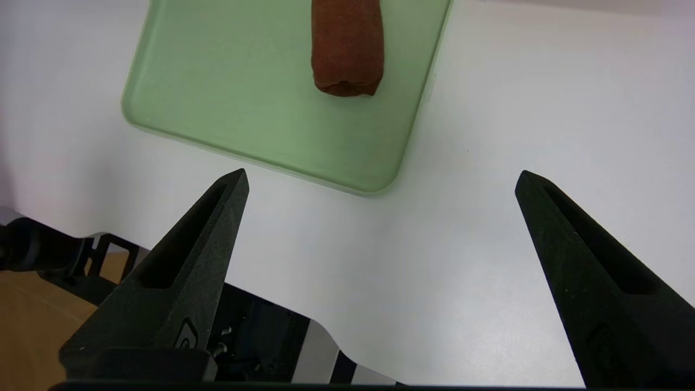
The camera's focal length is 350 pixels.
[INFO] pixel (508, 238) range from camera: 33.2 centimeters.
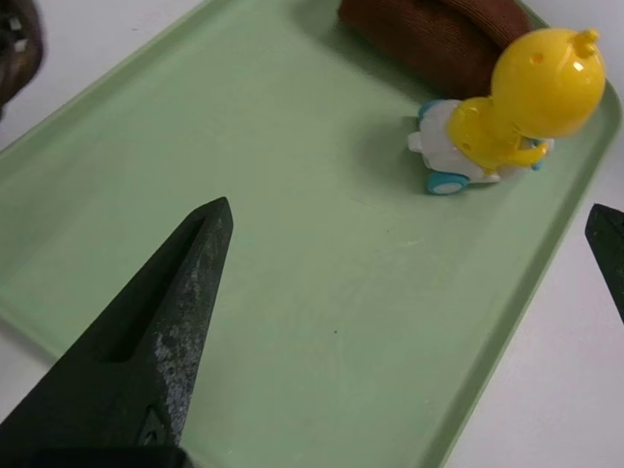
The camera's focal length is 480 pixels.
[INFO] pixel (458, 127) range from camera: 26.6 centimeters.
